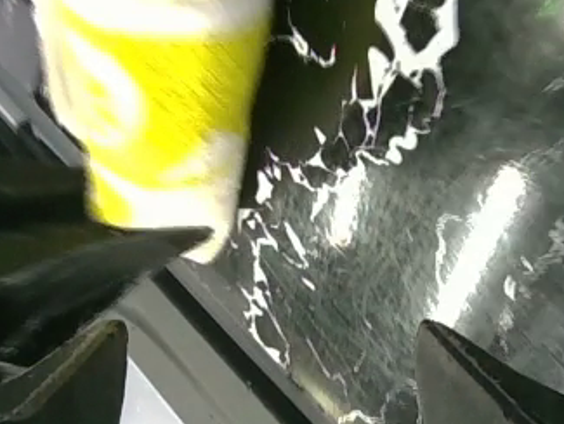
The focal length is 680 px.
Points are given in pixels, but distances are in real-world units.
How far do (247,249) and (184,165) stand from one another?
0.249 feet

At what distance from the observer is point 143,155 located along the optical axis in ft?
0.59

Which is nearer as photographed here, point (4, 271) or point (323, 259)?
point (4, 271)

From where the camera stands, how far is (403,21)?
0.15 metres

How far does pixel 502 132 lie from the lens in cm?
14.0

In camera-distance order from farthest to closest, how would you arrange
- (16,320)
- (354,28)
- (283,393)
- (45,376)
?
1. (283,393)
2. (16,320)
3. (354,28)
4. (45,376)

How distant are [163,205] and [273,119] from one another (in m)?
0.04

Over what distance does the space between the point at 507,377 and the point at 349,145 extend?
88 mm

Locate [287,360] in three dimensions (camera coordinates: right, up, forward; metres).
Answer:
(0.002, -0.060, 0.274)

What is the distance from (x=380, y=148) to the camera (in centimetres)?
17.1

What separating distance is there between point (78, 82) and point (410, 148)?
0.08m

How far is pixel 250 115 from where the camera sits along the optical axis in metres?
0.21

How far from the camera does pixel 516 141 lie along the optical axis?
138 millimetres

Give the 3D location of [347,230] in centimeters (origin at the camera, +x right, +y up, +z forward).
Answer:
(1.9, -0.5, 19.8)

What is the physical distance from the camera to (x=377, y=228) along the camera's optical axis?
0.19 meters

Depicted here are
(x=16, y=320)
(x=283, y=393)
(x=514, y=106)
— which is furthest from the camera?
(x=283, y=393)

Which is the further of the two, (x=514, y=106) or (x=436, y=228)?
(x=436, y=228)

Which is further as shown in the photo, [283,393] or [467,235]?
[283,393]

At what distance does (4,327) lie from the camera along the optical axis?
0.653 ft

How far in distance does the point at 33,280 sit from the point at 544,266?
0.448 ft

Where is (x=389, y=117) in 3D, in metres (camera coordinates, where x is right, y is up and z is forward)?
(0.026, 0.022, 0.163)

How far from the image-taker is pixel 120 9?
0.513ft

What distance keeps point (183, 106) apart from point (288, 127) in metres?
0.04
